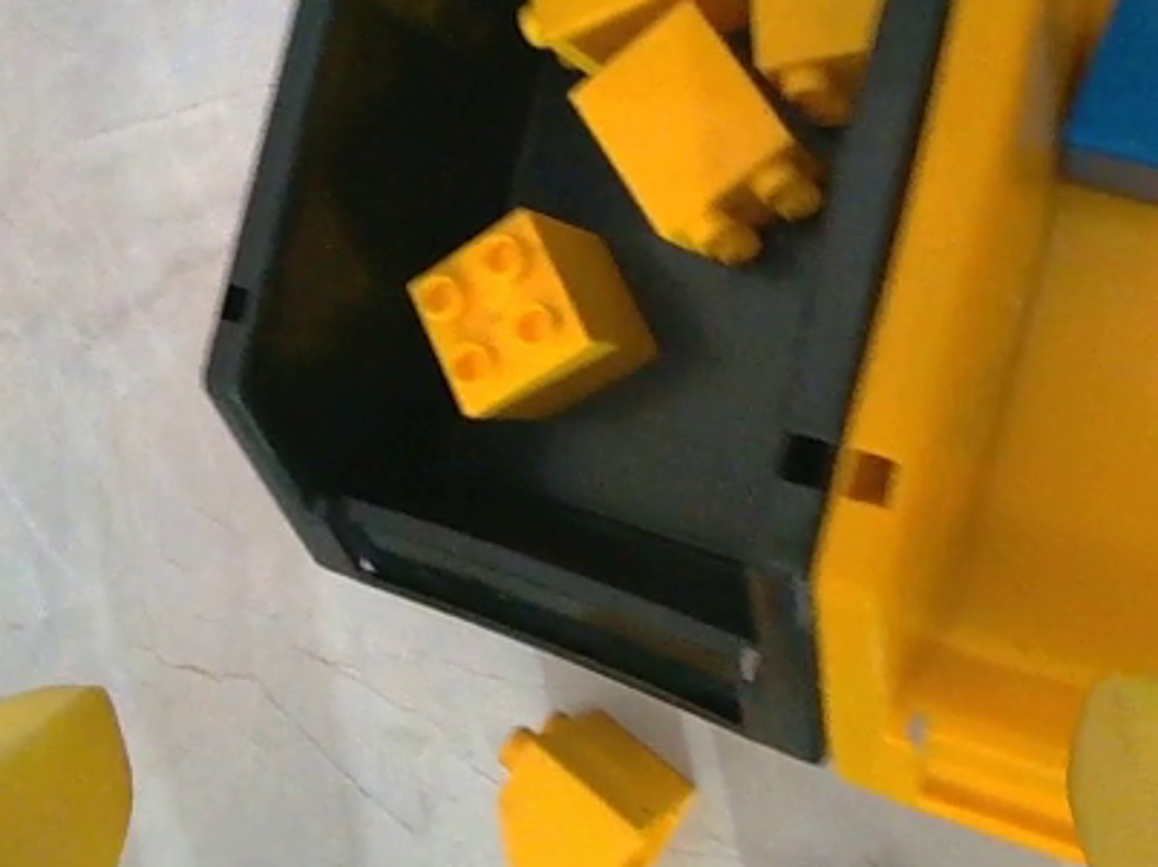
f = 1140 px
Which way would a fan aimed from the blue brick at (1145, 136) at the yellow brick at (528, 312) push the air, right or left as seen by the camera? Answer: left
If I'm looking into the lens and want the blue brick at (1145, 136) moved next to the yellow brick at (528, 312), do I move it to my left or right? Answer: right
